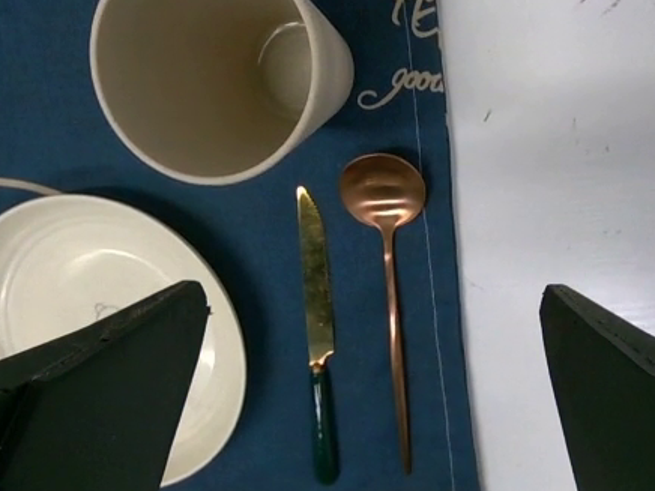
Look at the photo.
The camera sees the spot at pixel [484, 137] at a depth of 12.6 in.
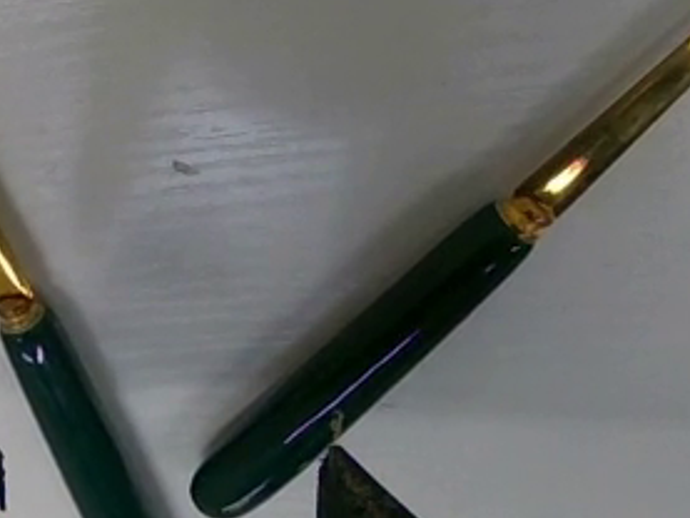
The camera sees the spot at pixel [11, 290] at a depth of 6.3 in.
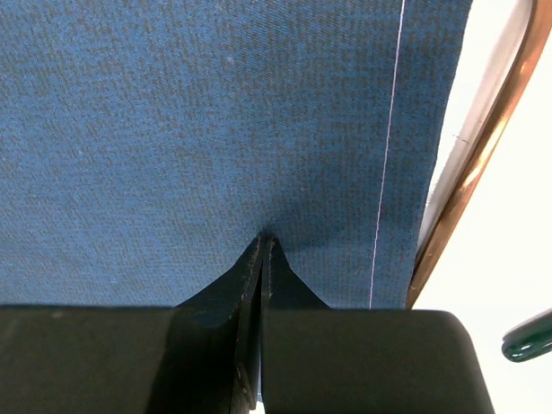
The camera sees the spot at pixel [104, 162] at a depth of 5.1 in.
